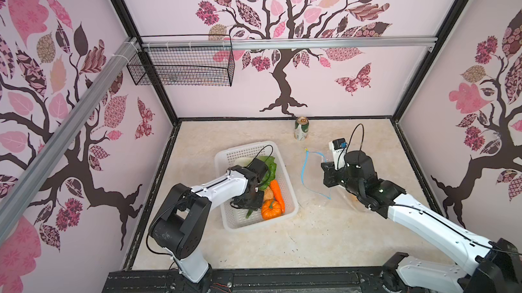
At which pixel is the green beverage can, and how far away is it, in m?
(301, 128), 1.067 m
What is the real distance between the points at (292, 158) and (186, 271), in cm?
62.3
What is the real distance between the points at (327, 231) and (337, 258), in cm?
9.2
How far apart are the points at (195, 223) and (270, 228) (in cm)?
47.3
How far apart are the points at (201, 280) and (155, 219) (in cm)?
27.4
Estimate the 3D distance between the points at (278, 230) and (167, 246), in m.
0.479
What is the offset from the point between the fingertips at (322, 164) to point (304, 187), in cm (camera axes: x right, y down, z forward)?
-6.1, 8.2, 1.3
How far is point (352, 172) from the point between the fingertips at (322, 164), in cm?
20.4
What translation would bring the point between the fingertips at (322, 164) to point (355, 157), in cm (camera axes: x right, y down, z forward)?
4.9, -4.0, -19.9
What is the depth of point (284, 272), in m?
0.793
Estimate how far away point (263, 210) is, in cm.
86.4
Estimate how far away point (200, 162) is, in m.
1.079
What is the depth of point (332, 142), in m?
0.720
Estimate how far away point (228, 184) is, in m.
0.592
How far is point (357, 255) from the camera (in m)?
0.821
